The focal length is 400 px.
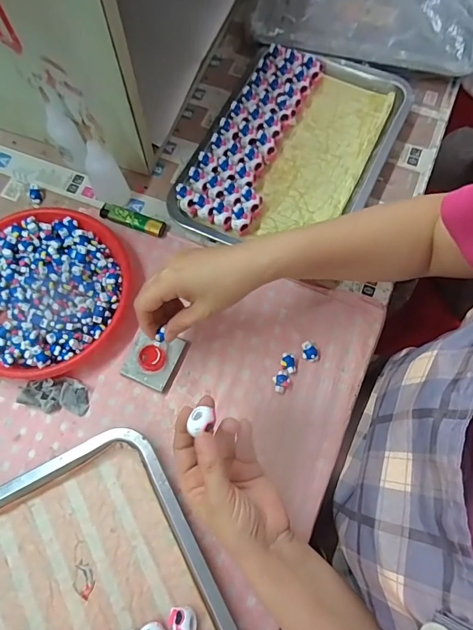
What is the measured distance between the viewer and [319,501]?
1.184 ft

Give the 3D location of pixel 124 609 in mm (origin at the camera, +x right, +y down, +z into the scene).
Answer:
(-103, 269, 327)

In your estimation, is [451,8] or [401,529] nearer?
[401,529]

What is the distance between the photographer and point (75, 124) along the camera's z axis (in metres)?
0.479

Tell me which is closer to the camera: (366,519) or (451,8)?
(366,519)

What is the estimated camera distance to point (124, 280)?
434mm

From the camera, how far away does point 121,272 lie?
43.9 centimetres

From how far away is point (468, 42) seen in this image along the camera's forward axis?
550 mm

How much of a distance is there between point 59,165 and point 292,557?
0.515 metres

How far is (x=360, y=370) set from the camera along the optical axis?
1.372ft

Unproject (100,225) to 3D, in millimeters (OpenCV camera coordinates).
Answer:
(-153, -95, 459)

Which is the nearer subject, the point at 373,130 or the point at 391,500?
the point at 391,500

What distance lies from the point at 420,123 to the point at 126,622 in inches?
25.59

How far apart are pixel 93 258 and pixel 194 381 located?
179 millimetres

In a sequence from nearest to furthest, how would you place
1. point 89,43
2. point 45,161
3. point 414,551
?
point 414,551, point 89,43, point 45,161

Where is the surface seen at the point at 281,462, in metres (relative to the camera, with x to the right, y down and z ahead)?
(0.044, 0.149, 0.379)

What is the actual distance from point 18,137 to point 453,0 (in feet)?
1.927

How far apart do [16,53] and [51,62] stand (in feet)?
0.130

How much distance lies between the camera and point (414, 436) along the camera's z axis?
26.0 cm

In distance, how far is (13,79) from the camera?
46.1cm

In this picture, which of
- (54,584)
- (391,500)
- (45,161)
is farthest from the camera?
(45,161)

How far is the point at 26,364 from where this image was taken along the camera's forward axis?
15.99 inches

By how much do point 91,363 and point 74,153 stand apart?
256 millimetres
